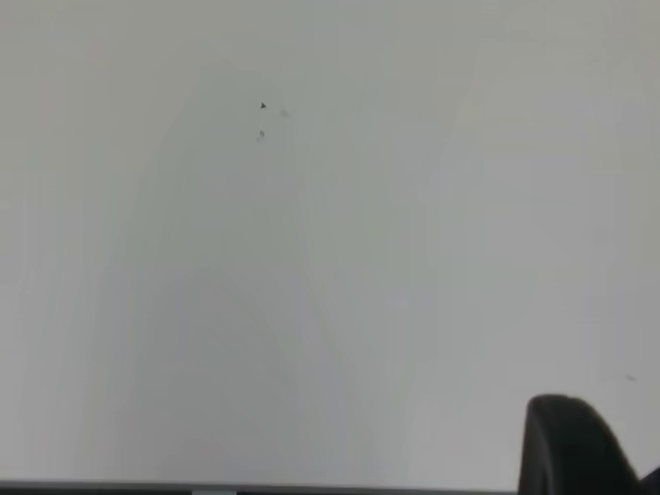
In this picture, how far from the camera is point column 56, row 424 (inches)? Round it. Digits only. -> 19
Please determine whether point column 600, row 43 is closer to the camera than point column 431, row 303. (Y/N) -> N.
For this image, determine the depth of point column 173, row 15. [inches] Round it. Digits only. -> 23
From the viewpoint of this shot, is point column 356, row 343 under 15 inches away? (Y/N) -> N.
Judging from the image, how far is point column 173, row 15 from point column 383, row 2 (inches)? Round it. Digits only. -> 5
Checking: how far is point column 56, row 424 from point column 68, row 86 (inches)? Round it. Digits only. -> 8
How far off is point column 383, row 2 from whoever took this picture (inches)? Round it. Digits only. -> 24
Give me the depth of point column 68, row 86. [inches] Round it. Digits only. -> 22
